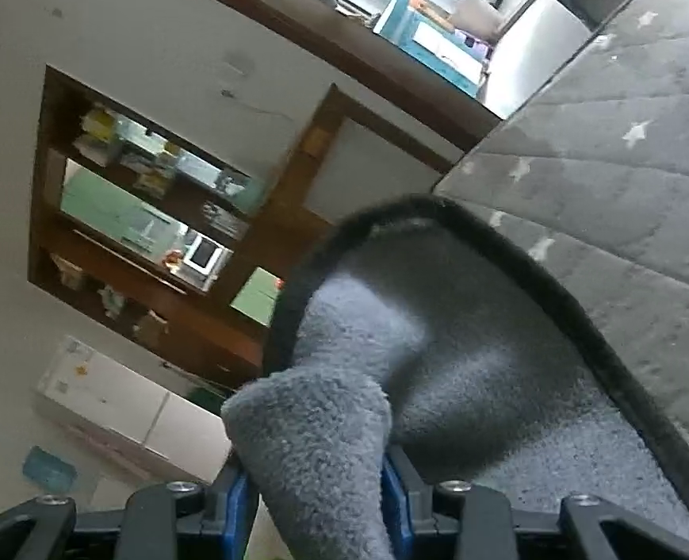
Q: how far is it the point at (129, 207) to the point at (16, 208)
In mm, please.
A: About 812 mm.
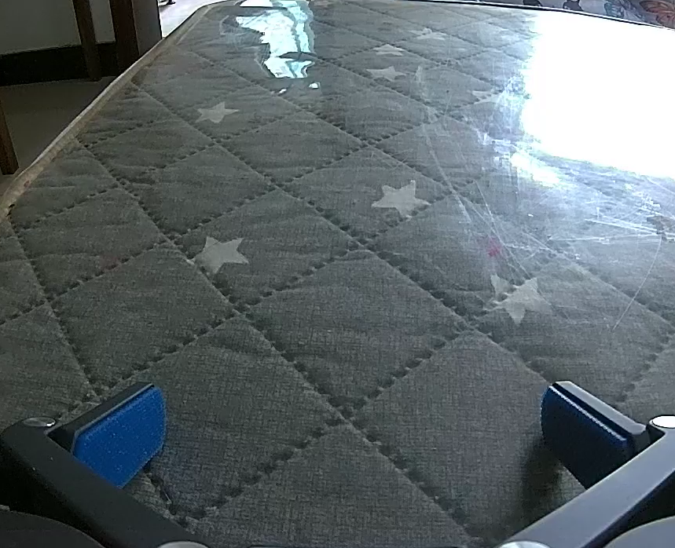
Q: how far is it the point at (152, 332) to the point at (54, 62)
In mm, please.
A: About 2550 mm.
